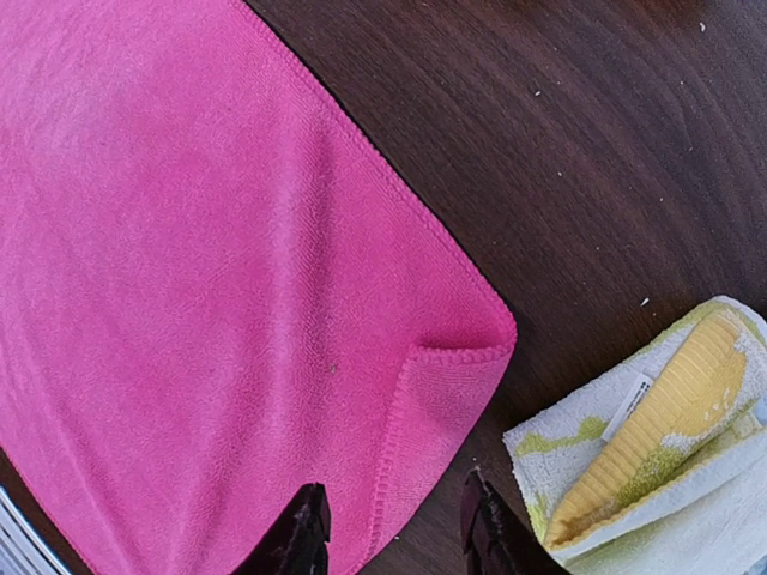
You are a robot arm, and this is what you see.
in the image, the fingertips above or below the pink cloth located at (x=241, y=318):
Below
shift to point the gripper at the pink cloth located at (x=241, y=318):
Left by 6.4 cm; up by 0.9 cm
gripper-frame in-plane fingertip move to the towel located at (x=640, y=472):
Right by 9.4 cm; down by 2.8 cm
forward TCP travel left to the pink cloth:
8.1 cm
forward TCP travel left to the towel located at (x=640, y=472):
2.2 cm
